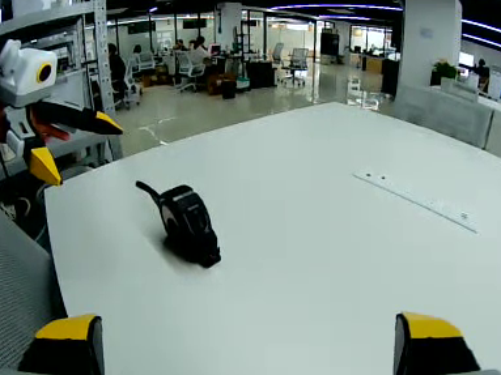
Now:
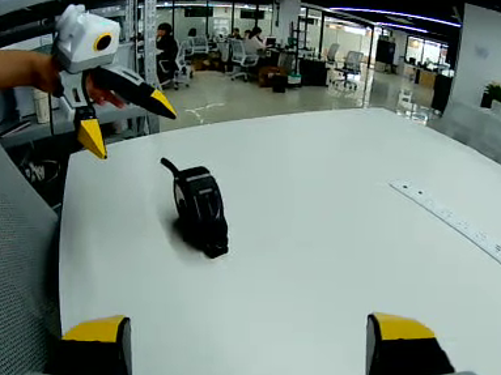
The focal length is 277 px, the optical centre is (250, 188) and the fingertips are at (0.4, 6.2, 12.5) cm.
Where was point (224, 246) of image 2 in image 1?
[217, 255]
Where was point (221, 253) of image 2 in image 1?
[215, 262]
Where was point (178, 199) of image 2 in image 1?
[166, 218]
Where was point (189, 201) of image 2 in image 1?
[178, 219]
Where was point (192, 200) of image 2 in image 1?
[182, 218]
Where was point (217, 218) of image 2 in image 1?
[207, 231]
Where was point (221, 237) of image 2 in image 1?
[212, 247]
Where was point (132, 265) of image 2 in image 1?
[134, 288]
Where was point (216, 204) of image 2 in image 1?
[204, 218]
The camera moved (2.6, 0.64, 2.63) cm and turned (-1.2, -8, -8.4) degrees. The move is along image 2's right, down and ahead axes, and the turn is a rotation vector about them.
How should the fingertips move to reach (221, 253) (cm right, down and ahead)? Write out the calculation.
In image 1: (215, 262)
Lens distortion: small
Corrected for the turn = (215, 262) rotated by (1.2, 8, 8.4) degrees = (244, 252)
Parallax in x = 244 - 221 = 23 px
Pixels from centre = 244 - 250 = -6 px
Depth = (focal length * move right - pixels from centre * move ahead) / parallax = (277 * 2.6 - (-6) * 2.63) / 23 = (720.2 - (-15.78)) / 23 = 735.98 / 23 = 32.0 cm
Right of the camera ≈ -3.4 cm
Down from the camera ≈ 7.7 cm
From the fingertips = (right, down, depth) - fingertips = (-3.4, 7.7, 32.0) - (0.4, 6.2, 12.5) = (-3.8, 1.5, 19.5) cm
Between the fingers? no
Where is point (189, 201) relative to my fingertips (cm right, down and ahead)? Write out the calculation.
In image 1: (178, 219)
Lens distortion: small
Corrected for the turn = (178, 219) rotated by (1.2, 8, 8.4) degrees = (215, 205)
Parallax in x = 215 - 189 = 26 px
Pixels from centre = 215 - 250 = -35 px
Depth = (focal length * move right - pixels from centre * move ahead) / parallax = (277 * 2.6 - (-35) * 2.63) / 26 = (720.2 - (-92.05)) / 26 = 812.25 / 26 = 31.2 cm
Right of the camera ≈ -7.1 cm
Down from the camera ≈ 1.6 cm
From the fingertips = (right, down, depth) - fingertips = (-7.1, 1.6, 31.2) - (0.4, 6.2, 12.5) = (-7.5, -4.6, 18.7) cm
Between the fingers? no
